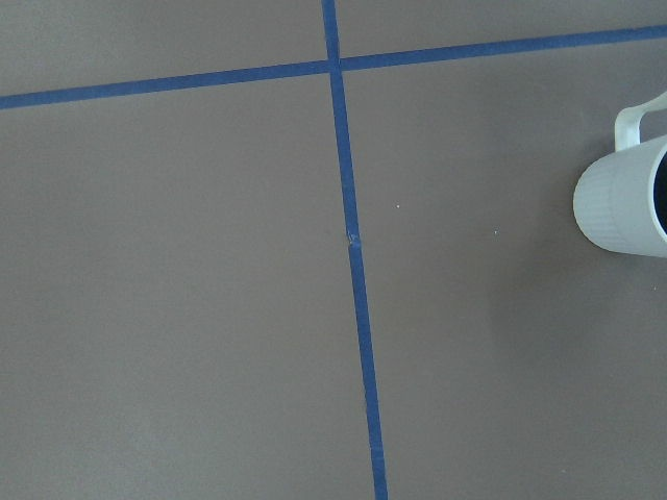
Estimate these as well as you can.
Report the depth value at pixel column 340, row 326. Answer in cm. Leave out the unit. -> 38.1
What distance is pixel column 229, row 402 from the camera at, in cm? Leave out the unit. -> 38.2
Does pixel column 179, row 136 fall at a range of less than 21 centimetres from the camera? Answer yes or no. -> No.
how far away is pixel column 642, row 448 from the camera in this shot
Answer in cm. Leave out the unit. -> 38.5
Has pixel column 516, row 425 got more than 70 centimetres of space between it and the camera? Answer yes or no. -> No.
